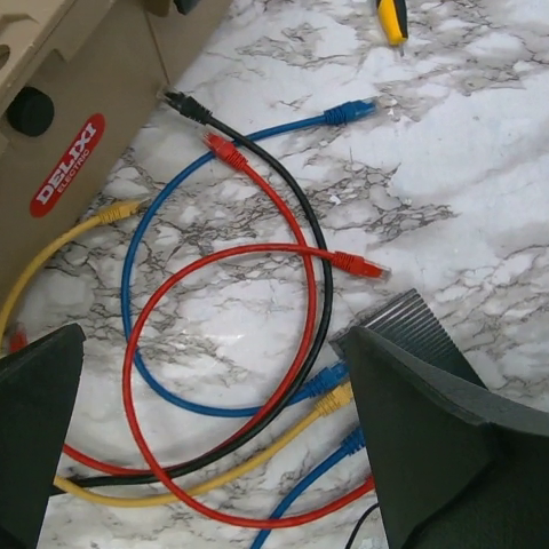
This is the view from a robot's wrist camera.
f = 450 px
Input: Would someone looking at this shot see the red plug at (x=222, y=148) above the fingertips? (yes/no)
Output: Yes.
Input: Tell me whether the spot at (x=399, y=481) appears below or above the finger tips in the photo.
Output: Below.
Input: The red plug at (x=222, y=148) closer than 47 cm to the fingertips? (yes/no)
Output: Yes.
